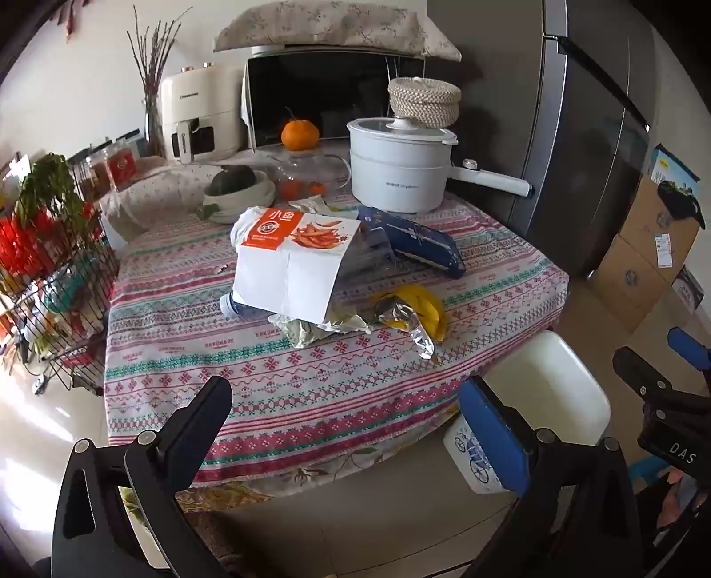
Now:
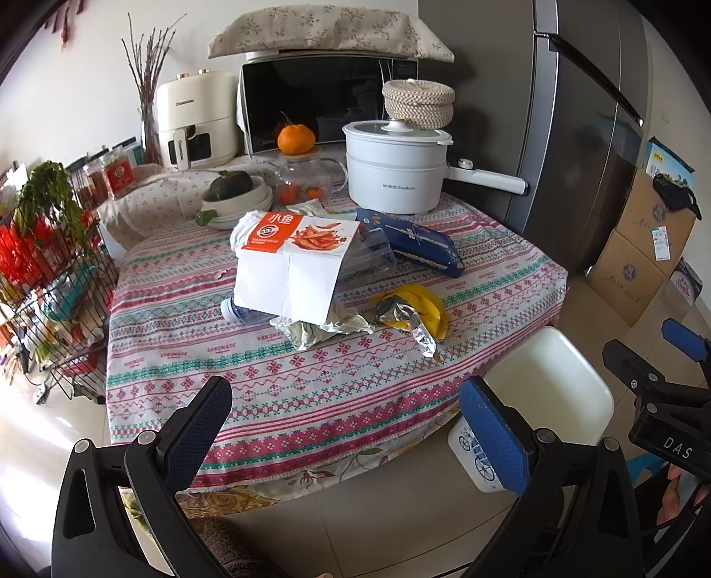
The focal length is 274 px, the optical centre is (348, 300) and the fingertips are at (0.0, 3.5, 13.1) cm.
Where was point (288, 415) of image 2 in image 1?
[283, 413]
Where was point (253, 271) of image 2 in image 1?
[252, 268]
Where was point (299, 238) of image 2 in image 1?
[299, 235]
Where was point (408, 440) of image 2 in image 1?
[403, 440]
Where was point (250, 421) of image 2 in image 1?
[246, 417]
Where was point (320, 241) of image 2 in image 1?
[320, 239]
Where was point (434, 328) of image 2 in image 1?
[433, 330]
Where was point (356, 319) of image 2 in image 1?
[354, 319]
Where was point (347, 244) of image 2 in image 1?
[347, 243]
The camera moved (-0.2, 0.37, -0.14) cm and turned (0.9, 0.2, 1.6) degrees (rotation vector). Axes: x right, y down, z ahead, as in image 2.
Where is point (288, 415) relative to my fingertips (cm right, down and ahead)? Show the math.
Match in image 1: (283, 413)
Lens distortion: small
Without the rotation = (283, 413) rotated by (-0.9, -0.2, -1.6) degrees = (285, 420)
Parallax in y = 420 − 415 = 5 px, too small to triangulate
Depth ≈ 25.2 cm
Right of the camera ≈ -6.0 cm
Down from the camera ≈ 11.5 cm
From the fingertips = (right, down, depth) − fingertips = (-6.0, 11.5, 25.2) − (0.0, 3.5, 13.1) = (-6.0, 8.0, 12.1) cm
Between the fingers? no
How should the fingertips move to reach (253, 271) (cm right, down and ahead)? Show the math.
Match in image 1: (252, 268)
Lens distortion: small
Without the rotation = (252, 268) rotated by (-0.9, -0.2, -1.6) degrees = (250, 275)
Parallax in y = 275 − 271 = 4 px, too small to triangulate
Depth ≈ 27.9 cm
Right of the camera ≈ -10.1 cm
Down from the camera ≈ -3.1 cm
From the fingertips = (right, down, depth) − fingertips = (-10.1, -3.1, 27.9) − (0.0, 3.5, 13.1) = (-10.1, -6.6, 14.8) cm
Between the fingers? no
